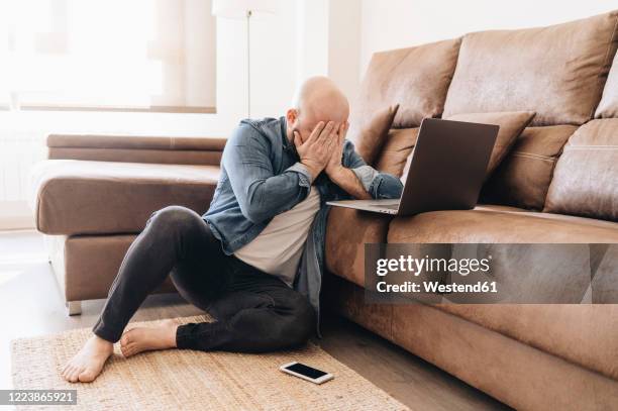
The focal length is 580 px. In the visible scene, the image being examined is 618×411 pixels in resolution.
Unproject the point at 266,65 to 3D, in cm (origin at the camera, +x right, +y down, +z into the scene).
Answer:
(-33, -107, 444)

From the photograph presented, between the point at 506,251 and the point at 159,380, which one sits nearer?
the point at 506,251

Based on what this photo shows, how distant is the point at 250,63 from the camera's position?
173 inches

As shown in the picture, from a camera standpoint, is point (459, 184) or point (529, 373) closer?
point (529, 373)

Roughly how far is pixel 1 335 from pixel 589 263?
163cm

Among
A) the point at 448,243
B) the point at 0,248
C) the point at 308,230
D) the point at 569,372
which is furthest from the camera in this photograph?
the point at 0,248

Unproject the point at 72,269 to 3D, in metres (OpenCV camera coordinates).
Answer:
(-0.78, 0.21, 1.93)

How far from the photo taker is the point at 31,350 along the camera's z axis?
63.0 inches

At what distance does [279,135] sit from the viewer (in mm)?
1646

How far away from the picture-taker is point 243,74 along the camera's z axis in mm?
4398

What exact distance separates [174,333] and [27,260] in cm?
164

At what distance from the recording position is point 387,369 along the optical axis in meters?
1.57

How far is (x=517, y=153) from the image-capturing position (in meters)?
1.84

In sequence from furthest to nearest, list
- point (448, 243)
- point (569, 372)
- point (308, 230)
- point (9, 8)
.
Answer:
1. point (9, 8)
2. point (308, 230)
3. point (448, 243)
4. point (569, 372)

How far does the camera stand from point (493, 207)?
176 cm

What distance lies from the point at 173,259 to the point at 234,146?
34cm

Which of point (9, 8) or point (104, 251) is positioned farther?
point (9, 8)

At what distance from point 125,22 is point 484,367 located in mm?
3568

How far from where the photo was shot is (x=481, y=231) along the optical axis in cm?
126

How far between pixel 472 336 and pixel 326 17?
2.90 meters

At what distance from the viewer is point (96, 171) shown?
209 cm

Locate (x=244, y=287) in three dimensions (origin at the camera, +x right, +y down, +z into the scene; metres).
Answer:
(-0.18, 0.23, 1.64)

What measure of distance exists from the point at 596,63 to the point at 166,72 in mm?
3094
